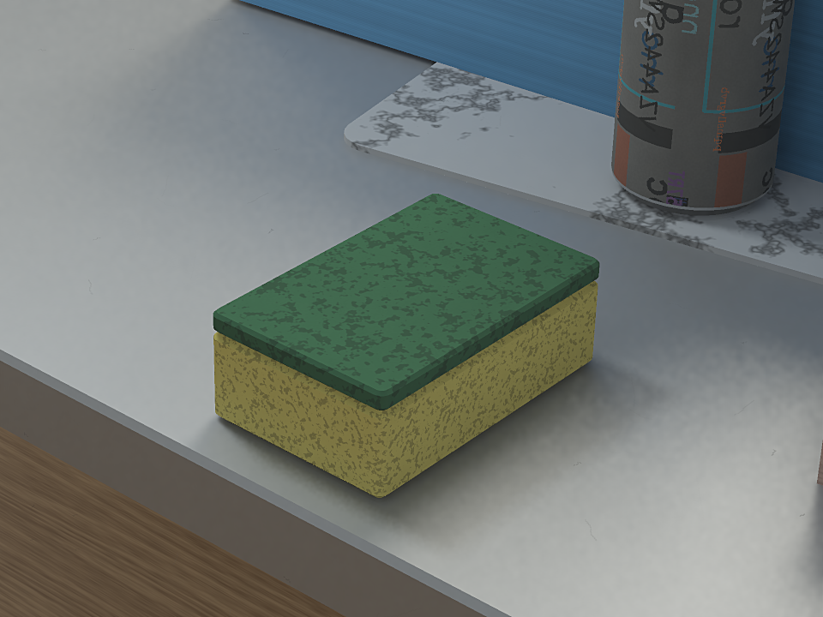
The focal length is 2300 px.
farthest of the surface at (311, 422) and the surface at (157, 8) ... the surface at (157, 8)
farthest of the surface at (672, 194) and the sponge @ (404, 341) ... the surface at (672, 194)
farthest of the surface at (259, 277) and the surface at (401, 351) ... the surface at (259, 277)
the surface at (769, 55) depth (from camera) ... 711 mm
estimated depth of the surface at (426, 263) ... 641 mm
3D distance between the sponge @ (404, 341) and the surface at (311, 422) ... 32 mm
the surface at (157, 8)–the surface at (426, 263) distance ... 274 mm
